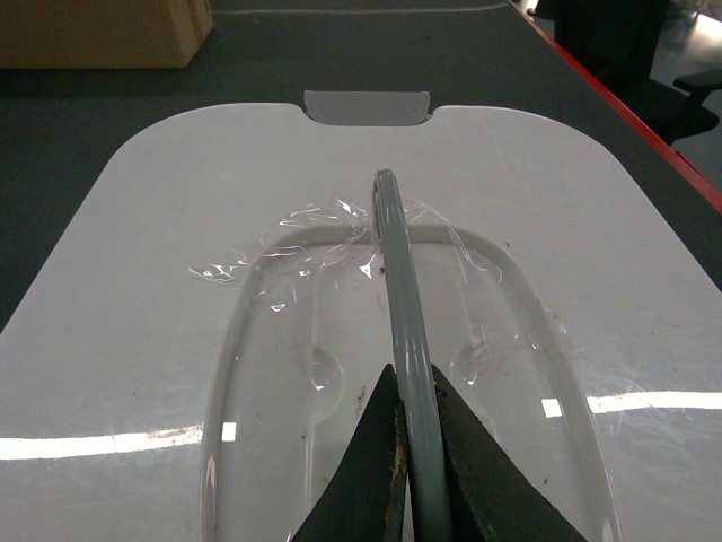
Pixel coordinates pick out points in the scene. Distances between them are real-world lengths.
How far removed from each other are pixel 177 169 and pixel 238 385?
10.3cm

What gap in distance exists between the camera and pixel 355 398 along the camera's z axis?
0.12 m

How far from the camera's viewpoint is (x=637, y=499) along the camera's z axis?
106 mm

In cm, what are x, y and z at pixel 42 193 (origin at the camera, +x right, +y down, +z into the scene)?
(-40.1, -10.7, 55.2)

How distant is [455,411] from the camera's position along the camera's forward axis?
0.08m

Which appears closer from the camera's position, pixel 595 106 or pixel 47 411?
pixel 47 411

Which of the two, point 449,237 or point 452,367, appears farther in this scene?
point 449,237

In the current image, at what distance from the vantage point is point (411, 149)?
19.9 cm

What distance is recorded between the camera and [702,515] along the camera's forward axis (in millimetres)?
104

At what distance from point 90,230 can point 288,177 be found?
7.4cm

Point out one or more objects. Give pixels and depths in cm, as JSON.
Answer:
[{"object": "lid", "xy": [169, 282], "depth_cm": 14.5}]

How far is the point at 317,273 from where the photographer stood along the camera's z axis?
0.15 m

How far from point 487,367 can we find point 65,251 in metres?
0.14

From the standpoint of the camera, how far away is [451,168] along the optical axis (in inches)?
7.58

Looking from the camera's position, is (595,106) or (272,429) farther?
(595,106)

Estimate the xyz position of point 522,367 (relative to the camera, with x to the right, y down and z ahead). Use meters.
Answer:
(0.044, 0.025, 0.132)

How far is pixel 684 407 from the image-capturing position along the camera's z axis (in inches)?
4.81

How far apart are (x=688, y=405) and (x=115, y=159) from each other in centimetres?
21.9
